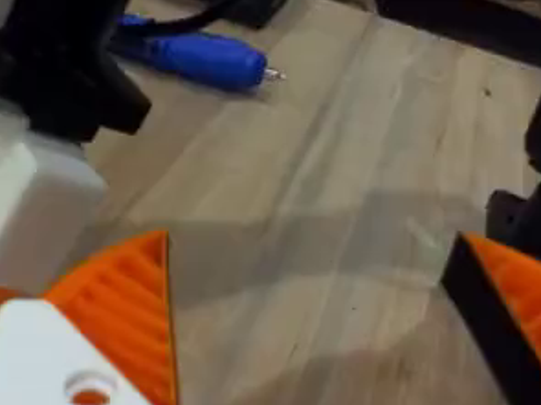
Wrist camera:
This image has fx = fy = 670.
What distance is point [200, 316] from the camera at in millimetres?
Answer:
397
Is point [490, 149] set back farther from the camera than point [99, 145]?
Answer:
Yes.
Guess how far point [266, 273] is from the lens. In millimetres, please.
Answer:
449
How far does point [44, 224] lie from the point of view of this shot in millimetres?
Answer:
245
